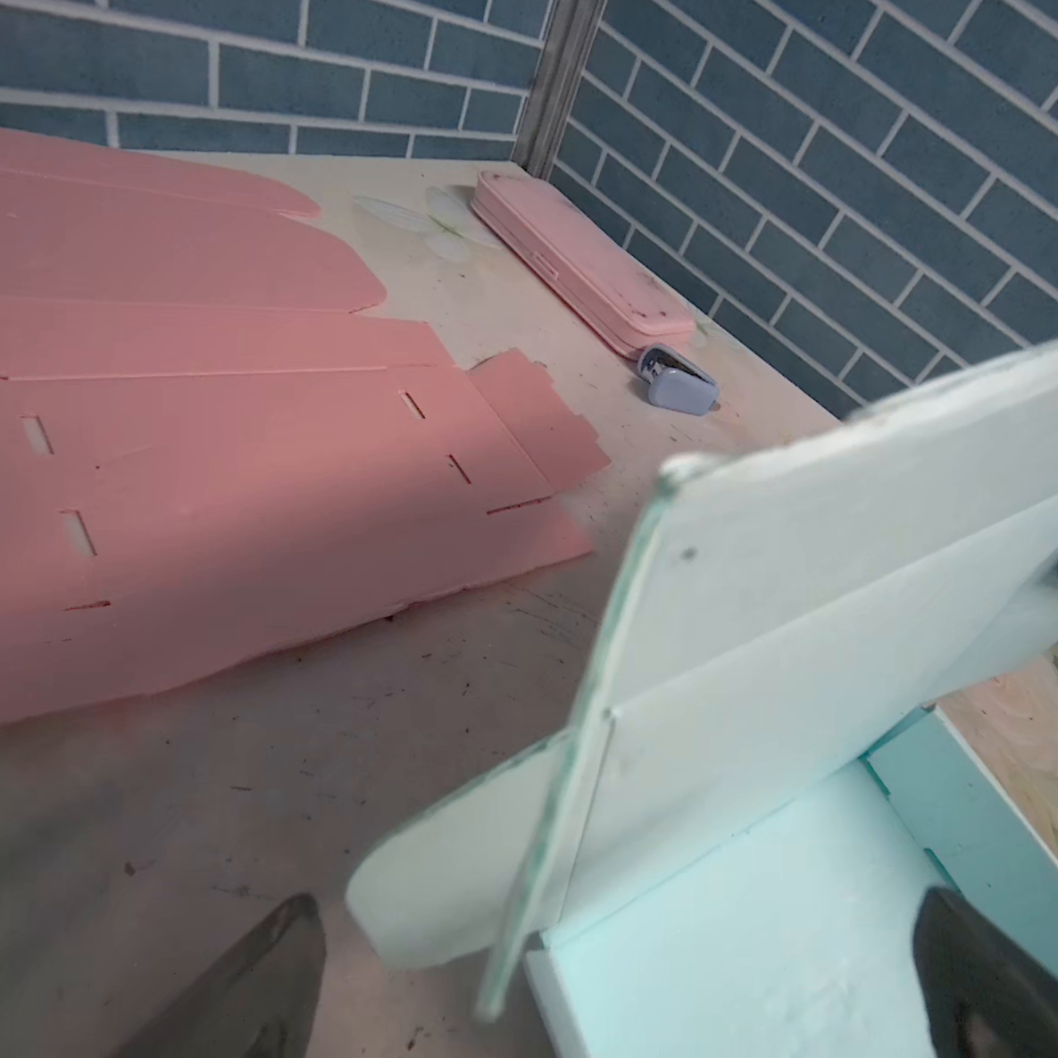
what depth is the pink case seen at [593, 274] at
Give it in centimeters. ~46.1 centimeters
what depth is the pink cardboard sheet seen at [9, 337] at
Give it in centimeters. ~23.1 centimeters
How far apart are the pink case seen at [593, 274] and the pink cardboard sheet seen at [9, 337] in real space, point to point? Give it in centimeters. ~34.0 centimeters
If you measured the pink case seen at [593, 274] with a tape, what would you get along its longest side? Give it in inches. ~8.0 inches
